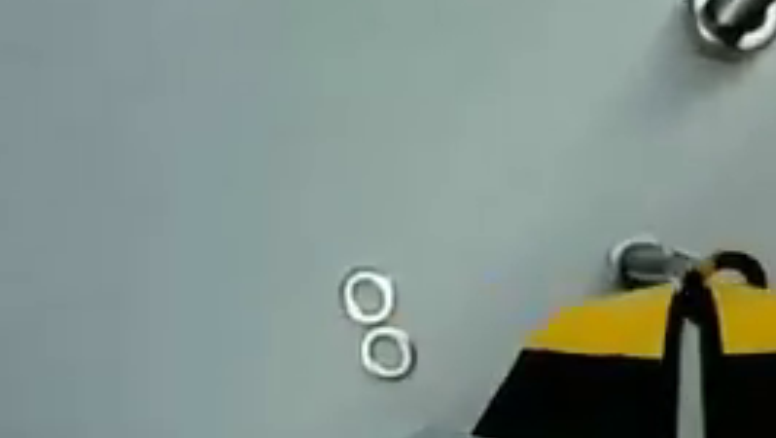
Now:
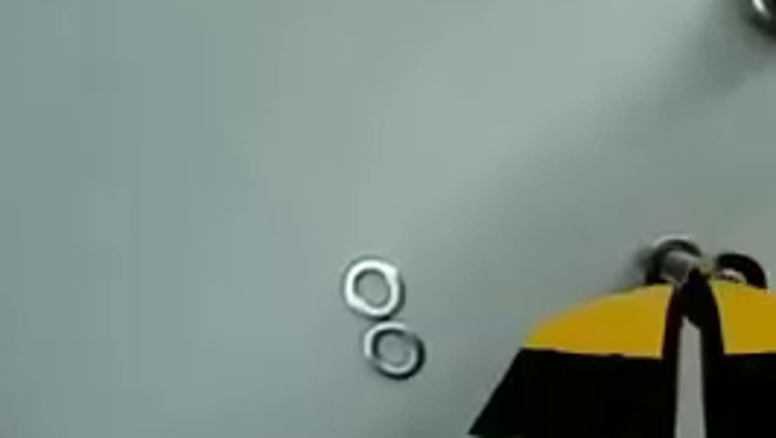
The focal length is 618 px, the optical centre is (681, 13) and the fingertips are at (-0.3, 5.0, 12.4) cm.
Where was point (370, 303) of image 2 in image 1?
[365, 311]
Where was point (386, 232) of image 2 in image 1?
[379, 245]
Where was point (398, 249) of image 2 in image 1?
[389, 260]
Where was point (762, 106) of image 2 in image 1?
[718, 123]
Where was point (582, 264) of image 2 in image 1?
[560, 268]
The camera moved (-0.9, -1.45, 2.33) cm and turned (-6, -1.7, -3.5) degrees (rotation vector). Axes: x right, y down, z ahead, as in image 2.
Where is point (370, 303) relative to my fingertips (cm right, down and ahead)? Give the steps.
In image 1: (365, 311)
Lens distortion: significant, but it mostly cancels in the depth
Corrected for the turn = (365, 311) rotated by (6, 1.7, 3.5) degrees = (386, 213)
Parallax in y = 213 − 303 = -90 px
Pixels from centre = 213 − 13 = 200 px
Depth = (focal length × move down − pixels from centre × move ahead) ÷ parallax = (618 × (-1.45) − 200 × 2.33) ÷ (-90) = (-896.1 − 466) ÷ (-90) = -1362.1 ÷ (-90) = 15.1 cm
Right of the camera ≈ -9.2 cm
Down from the camera ≈ 8.5 cm
From the fingertips = (right, down, depth) − fingertips = (-9.2, 8.5, 15.1) − (-0.3, 5.0, 12.4) = (-8.9, 3.5, 2.7) cm
If I closed now, would that point be between the fingertips? no
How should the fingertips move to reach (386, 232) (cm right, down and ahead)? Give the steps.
In image 1: (379, 245)
Lens distortion: significant, but it mostly cancels in the depth
Corrected for the turn = (379, 245) rotated by (6, 1.7, 3.5) degrees = (399, 154)
Parallax in y = 154 − 232 = -78 px
Pixels from centre = 154 − 13 = 141 px
Depth = (focal length × move down − pixels from centre × move ahead) ÷ parallax = (618 × (-1.45) − 141 × 2.33) ÷ (-78) = (-896.1 − 328.53) ÷ (-78) = -1224.63 ÷ (-78) = 15.7 cm
Right of the camera ≈ -8.6 cm
Down from the camera ≈ 6.3 cm
From the fingertips = (right, down, depth) − fingertips = (-8.6, 6.3, 15.7) − (-0.3, 5.0, 12.4) = (-8.3, 1.3, 3.3) cm
If I closed now, would that point be between the fingertips? no
